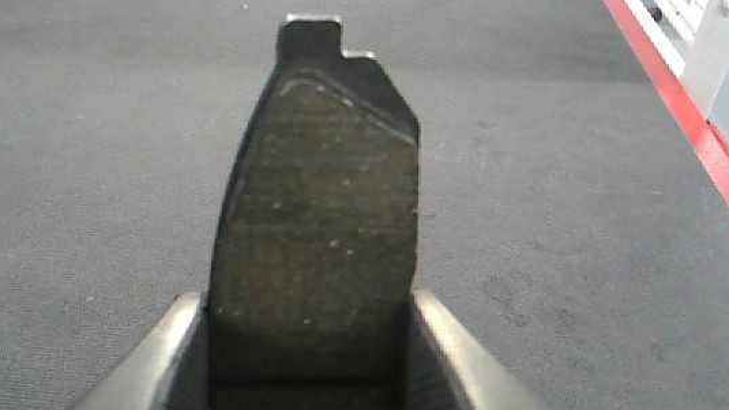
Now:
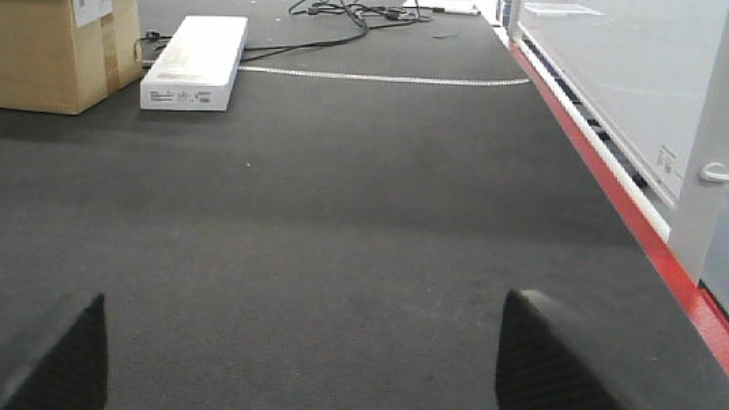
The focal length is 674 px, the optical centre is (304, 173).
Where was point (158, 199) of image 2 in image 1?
[153, 45]
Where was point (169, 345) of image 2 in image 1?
[172, 191]
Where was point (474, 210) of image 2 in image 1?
[482, 49]
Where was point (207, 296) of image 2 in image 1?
[208, 142]
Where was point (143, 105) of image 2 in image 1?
out of view
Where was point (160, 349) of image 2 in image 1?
[163, 195]
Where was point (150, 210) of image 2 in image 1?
[145, 56]
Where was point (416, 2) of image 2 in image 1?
out of view
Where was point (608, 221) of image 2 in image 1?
[620, 56]
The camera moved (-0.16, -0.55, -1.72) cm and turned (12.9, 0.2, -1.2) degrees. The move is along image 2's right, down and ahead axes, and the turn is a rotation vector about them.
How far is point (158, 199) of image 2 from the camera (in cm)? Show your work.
Same point in image 1: (153, 45)
Lens distortion: small
Corrected for the turn = (153, 45) rotated by (-12.9, -0.2, 1.2) degrees = (154, 195)
Parallax in x = 154 - 158 = -4 px, too small to triangulate
Depth by eye ≈ 79.0 cm
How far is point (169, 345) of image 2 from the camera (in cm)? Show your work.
Same point in image 1: (172, 191)
Lens distortion: small
Corrected for the turn = (172, 191) rotated by (-12.9, -0.2, 1.2) degrees = (163, 344)
Parallax in x = 163 - 169 = -6 px, too small to triangulate
Depth by eye ≈ 54.3 cm
